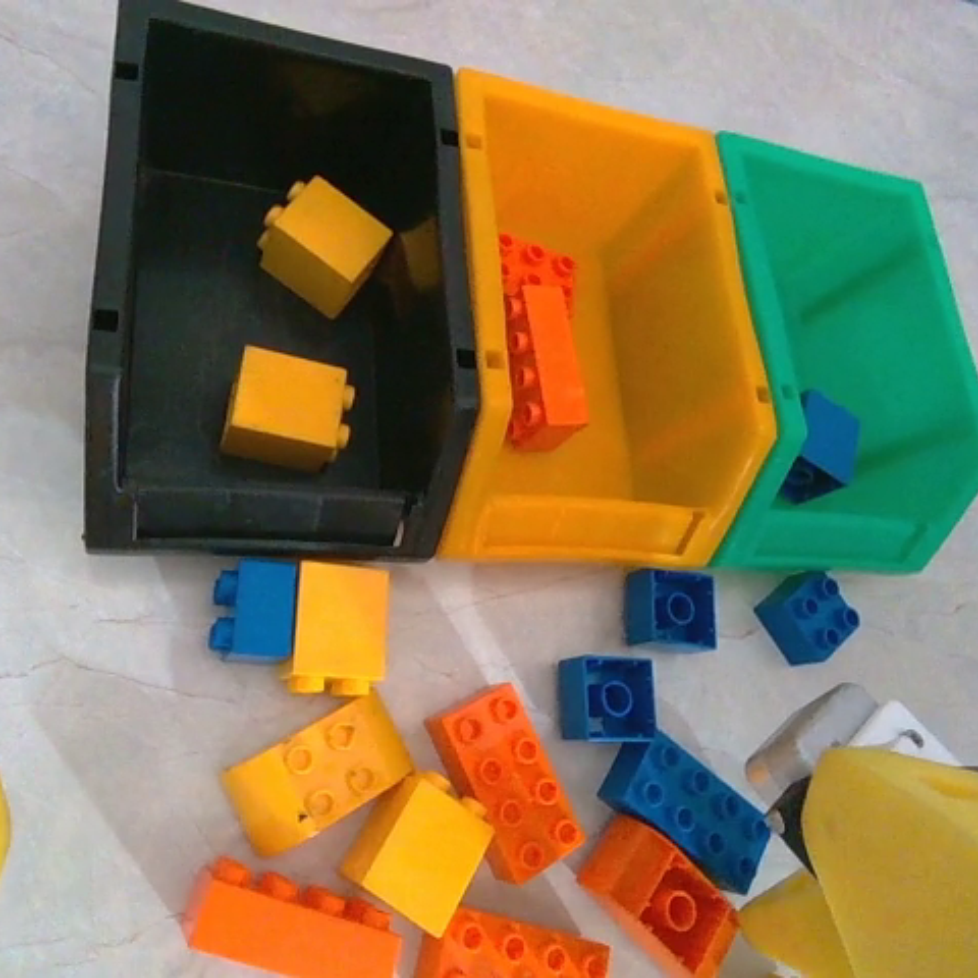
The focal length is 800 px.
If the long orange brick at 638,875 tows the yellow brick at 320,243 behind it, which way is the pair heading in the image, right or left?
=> Right
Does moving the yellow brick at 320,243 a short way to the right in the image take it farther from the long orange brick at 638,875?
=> No
